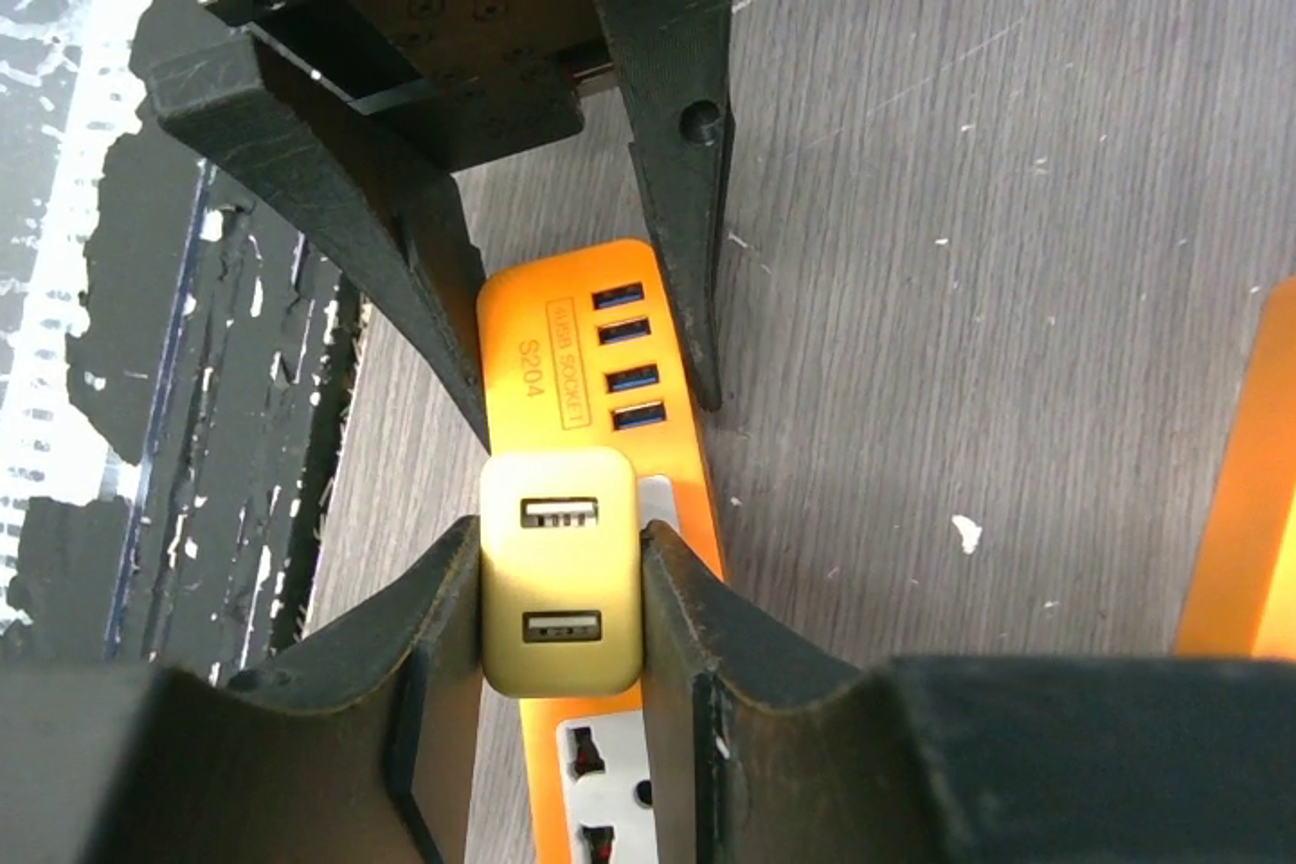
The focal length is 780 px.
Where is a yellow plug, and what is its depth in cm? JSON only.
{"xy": [560, 594], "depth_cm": 12.2}
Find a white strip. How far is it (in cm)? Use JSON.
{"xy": [31, 467], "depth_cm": 27.8}
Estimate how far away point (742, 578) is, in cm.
22.4
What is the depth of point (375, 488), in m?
0.252
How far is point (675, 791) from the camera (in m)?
0.092
